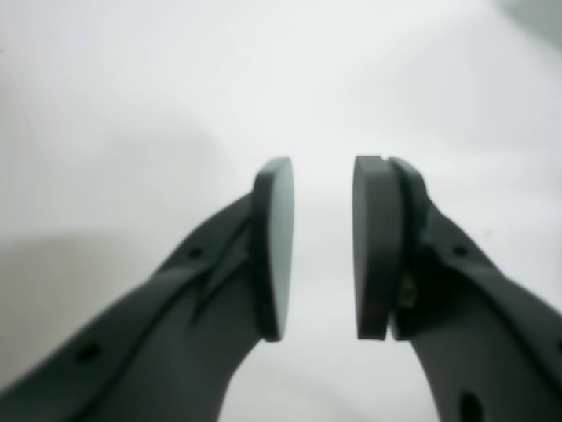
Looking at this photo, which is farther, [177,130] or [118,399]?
[177,130]

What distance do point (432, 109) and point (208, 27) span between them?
12.6 centimetres

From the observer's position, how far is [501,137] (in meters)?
0.193

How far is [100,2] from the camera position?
0.825 ft

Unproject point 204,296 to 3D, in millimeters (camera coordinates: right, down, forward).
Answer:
(-13, 15, 78)

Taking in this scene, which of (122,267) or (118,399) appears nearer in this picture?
(118,399)

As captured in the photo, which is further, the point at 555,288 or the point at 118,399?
the point at 555,288

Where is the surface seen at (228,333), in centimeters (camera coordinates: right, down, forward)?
(-1.0, 2.5, 8.8)

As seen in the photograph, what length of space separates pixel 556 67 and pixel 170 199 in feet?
0.666

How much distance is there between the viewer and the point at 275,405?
8.34 inches

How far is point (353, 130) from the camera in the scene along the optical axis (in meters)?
0.210

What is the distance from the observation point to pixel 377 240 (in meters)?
0.086

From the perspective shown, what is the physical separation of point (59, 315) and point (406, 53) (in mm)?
227

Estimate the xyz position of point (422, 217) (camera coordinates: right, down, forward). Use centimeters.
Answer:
(3.0, 0.1, 8.7)

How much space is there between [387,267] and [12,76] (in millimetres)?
262

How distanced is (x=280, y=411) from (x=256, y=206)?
0.152 meters

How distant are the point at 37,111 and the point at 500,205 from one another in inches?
9.94

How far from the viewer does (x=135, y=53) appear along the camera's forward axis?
0.800 ft

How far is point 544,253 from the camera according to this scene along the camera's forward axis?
185 mm

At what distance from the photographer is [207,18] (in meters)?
0.235

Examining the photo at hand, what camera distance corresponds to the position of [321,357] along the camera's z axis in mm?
208
